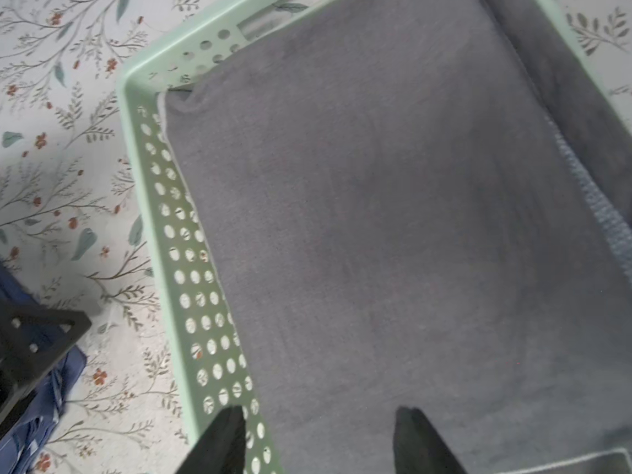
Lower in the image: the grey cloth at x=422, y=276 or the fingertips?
The fingertips.

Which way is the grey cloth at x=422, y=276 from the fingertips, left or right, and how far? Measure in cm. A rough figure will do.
Right by 5 centimeters.

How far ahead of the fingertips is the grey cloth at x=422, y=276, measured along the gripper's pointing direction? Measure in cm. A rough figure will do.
10 centimeters.

